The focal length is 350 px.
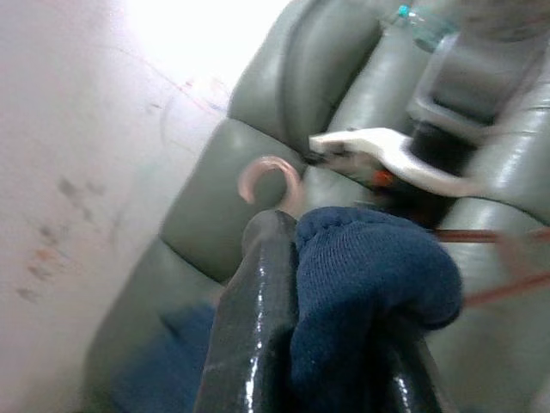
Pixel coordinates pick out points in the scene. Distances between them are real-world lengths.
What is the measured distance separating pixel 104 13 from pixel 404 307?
45.45 inches

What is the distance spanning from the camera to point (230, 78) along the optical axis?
40.32 inches

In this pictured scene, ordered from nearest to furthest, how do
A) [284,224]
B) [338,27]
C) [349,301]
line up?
[349,301], [284,224], [338,27]

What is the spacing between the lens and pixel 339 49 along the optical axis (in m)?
0.90

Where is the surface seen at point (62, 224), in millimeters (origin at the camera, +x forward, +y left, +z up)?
(956, 600, -54)

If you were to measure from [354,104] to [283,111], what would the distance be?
0.19m

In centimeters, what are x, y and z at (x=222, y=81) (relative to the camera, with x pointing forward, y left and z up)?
(102.1, 16.3, 36.8)

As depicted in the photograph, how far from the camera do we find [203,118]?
40.06 inches

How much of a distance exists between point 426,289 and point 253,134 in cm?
90.1

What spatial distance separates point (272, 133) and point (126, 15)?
531mm

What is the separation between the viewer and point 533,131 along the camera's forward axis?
0.58m

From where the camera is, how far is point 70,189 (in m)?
0.95

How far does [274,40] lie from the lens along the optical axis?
3.091 ft

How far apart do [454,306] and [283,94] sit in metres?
0.91

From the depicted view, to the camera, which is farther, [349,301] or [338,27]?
[338,27]

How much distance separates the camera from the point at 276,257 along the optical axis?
0.07 meters

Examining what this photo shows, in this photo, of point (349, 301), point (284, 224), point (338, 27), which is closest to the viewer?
point (349, 301)

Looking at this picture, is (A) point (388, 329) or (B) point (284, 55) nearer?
(A) point (388, 329)

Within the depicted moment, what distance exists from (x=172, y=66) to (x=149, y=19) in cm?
14.2

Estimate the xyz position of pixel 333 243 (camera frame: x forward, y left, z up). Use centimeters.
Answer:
(6.6, -1.1, -0.7)

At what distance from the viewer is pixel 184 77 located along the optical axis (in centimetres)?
100.1

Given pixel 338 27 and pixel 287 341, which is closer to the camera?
pixel 287 341

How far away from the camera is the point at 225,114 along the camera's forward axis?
1017 mm
